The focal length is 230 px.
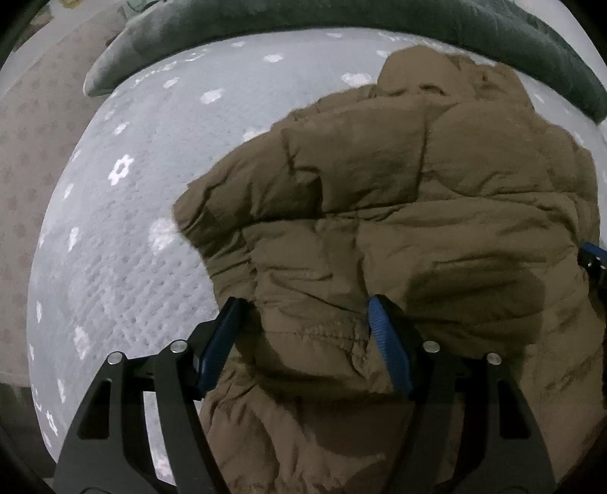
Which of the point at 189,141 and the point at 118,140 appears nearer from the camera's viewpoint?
the point at 189,141

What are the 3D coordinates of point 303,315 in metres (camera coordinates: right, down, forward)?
(0.000, 0.036, 0.113)

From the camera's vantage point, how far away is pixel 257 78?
26.8 centimetres

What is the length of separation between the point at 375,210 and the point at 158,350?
0.635ft

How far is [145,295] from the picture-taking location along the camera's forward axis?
17.0cm

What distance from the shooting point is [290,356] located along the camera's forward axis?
108 mm

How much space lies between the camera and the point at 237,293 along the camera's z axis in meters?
0.128

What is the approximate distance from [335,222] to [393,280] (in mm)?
45

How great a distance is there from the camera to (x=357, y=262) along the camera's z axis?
0.398 ft

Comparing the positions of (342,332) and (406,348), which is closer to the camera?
(406,348)

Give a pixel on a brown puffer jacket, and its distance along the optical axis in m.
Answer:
[398,182], 0.112 m

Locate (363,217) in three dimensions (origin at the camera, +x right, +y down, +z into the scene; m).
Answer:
(0.033, -0.014, 0.126)

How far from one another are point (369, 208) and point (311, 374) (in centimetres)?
9.3

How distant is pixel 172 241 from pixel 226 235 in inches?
3.67

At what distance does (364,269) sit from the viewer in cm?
12.0

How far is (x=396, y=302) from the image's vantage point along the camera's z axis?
0.362 ft

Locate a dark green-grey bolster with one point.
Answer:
(341,19)

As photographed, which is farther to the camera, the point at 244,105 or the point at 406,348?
the point at 244,105

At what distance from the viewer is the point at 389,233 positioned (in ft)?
0.392
